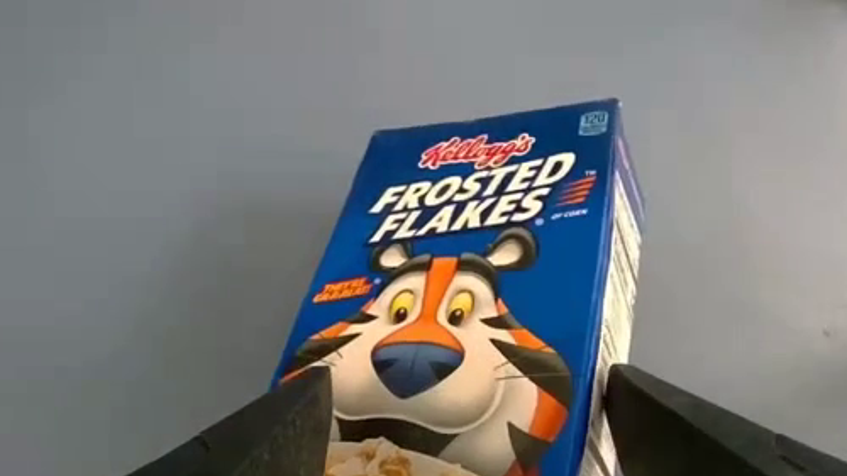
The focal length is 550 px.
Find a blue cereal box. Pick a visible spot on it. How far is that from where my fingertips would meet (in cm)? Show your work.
Where the fingertips would meet: pixel (481, 394), depth ≈ 10.9 cm
Blue cereal box: pixel (465, 321), depth ≈ 11.4 cm
Ahead = object depth − fingertip depth = 11.4 − 10.9 = 0.5 cm
Right of the fingertips ≈ -0.3 cm
Down from the fingertips ≈ -1.4 cm
Total distance = √(ahead² + right² + down²) = √(0.5² + (-0.3)² + (-1.4)²) = 1.5 cm
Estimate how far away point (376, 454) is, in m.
0.105
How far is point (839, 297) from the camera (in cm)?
23.5
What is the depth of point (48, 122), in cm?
16.5
